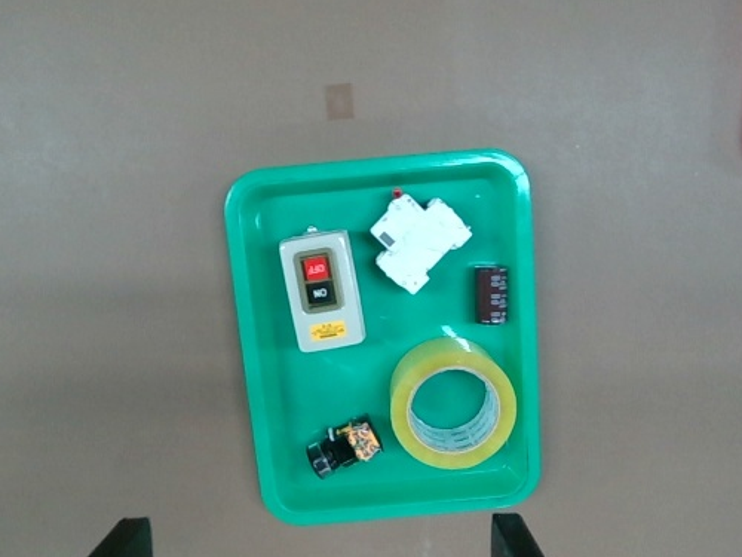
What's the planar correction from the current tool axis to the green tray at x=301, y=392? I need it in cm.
Left 4.7 centimeters, down 5.1 centimeters.
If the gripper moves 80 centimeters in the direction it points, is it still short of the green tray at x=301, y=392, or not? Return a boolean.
False
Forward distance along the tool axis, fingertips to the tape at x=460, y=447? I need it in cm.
34.7 centimeters.
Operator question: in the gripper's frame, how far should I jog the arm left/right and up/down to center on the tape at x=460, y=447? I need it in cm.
Right 10.0 centimeters, down 9.3 centimeters.
